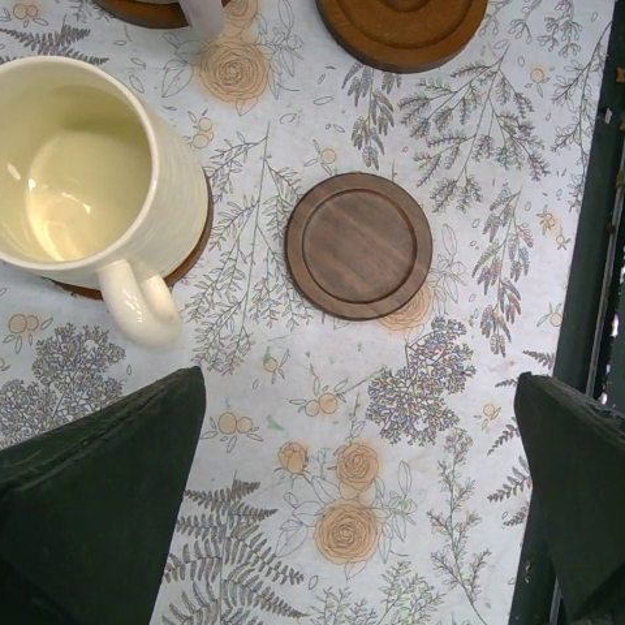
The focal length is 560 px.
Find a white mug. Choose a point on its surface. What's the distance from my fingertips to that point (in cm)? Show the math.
Where the fingertips would meet: at (360, 389), depth ~ 14.9 cm
White mug: at (72, 175), depth ~ 30.8 cm
Forward = object depth - fingertip depth = 30.8 - 14.9 = 15.9 cm
Right of the fingertips ~ -16.2 cm
Down from the fingertips ~ -9.8 cm
Distance = sqrt(forward**2 + right**2 + down**2) = sqrt(15.9**2 + (-16.2)**2 + (-9.8)**2) = 24.7 cm
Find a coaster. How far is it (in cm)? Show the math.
Pixel: (356, 231)
Edge pixels: (358, 173), (358, 319)
Span in the image = 319 - 173 = 146 px
Physical span ~ 8.9 cm
Depth = focal length * physical span / span in the image = 560 * 8.9 / 146 = 34.1 cm
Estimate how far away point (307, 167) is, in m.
0.344
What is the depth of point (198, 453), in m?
0.332
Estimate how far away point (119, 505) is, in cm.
9.9
